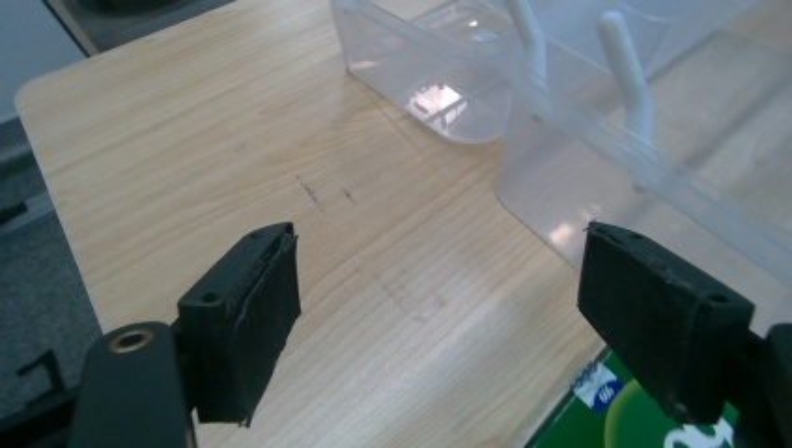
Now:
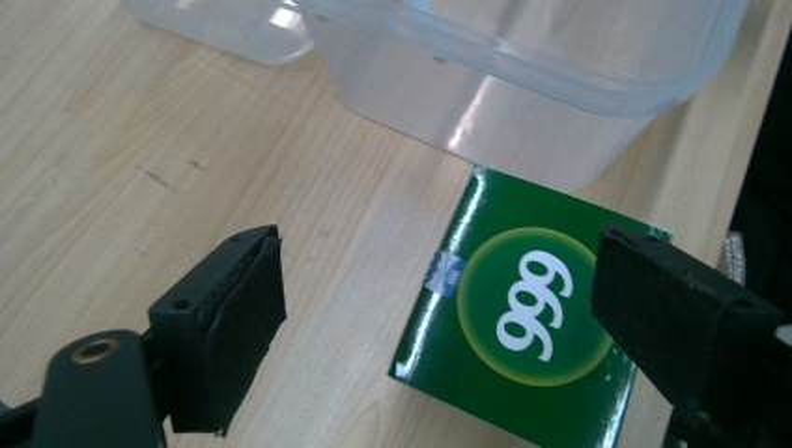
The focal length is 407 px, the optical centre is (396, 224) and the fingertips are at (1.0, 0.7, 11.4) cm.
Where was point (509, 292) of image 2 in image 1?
[665, 439]
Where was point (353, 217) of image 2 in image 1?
[474, 299]
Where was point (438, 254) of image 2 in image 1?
[593, 364]
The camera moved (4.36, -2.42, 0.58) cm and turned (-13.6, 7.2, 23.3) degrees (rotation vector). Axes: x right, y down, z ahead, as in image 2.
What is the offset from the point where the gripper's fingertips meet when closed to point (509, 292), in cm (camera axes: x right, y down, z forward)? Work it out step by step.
In image 1: (665, 439)
Lens distortion: small
With the camera's turn undone = (665, 439) rotated by (13.6, -7.2, -23.3) degrees = (621, 224)
Shift in x = 621 - 509 = 112 px
Pixels from centre = 621 - 396 = 225 px
Depth = (focal length * move right - pixels from centre * move ahead) / shift = (407 * 4.36 - 225 * 0.58) / 112 = (1774.52 - 130.5) / 112 = 1644.02 / 112 = 14.7 cm
Right of the camera = (x - centre x) * depth / focal length = (509 - 396) * 14.7 / 407 = 4.1 cm
Down from the camera = (y - centre y) * depth / focal length = (292 - 224) * 14.7 / 407 = 2.5 cm
Offset = (right, down, depth) - fingertips = (4.1, 2.5, 14.7) - (1.0, 0.7, 11.4) = (3.1, 1.8, 3.3) cm
Would the fingertips close on that exact spot? no
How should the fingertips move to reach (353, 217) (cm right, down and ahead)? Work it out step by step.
In image 1: (474, 299)
Lens distortion: small
With the camera's turn undone = (474, 299) rotated by (13.6, -7.2, -23.3) degrees = (426, 178)
Shift in x = 426 - 353 = 73 px
Pixels from centre = 426 - 396 = 30 px
Depth = (focal length * move right - pixels from centre * move ahead) / shift = (407 * 4.36 - 30 * 0.58) / 73 = (1774.52 - 17.4) / 73 = 1757.12 / 73 = 24.1 cm
Right of the camera = (x - centre x) * depth / focal length = (353 - 396) * 24.1 / 407 = -2.5 cm
Down from the camera = (y - centre y) * depth / focal length = (217 - 224) * 24.1 / 407 = -0.4 cm
Offset = (right, down, depth) - fingertips = (-2.5, -0.4, 24.1) - (1.0, 0.7, 11.4) = (-3.5, -1.1, 12.7) cm
Would the fingertips close on that exact spot? no
